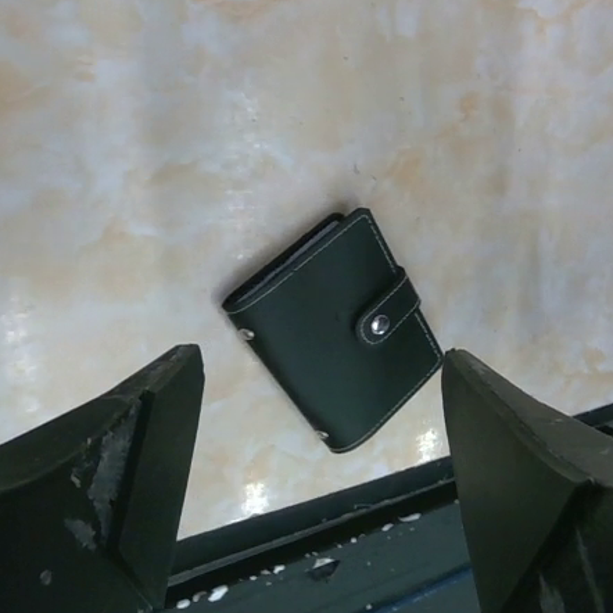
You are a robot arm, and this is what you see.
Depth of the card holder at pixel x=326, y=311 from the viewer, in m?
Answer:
0.280 meters
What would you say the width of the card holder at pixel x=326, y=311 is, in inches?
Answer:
3.1 inches
